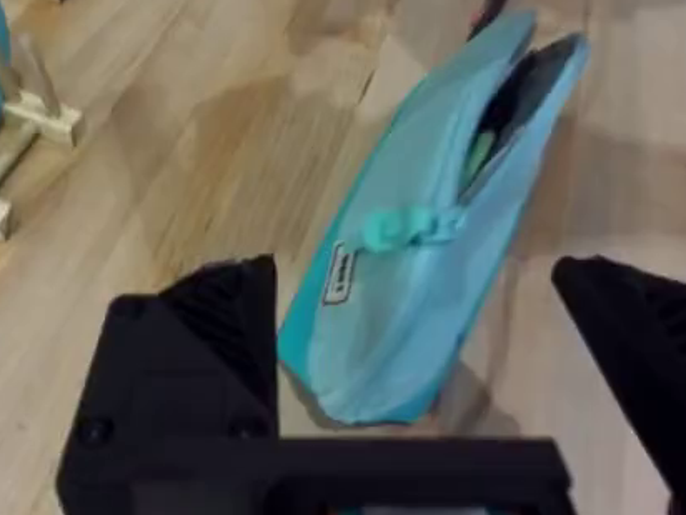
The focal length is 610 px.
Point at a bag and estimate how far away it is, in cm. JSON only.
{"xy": [408, 259], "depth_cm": 23.0}
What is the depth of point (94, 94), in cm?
36.8
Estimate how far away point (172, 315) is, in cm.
13.7
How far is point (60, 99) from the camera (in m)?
0.364
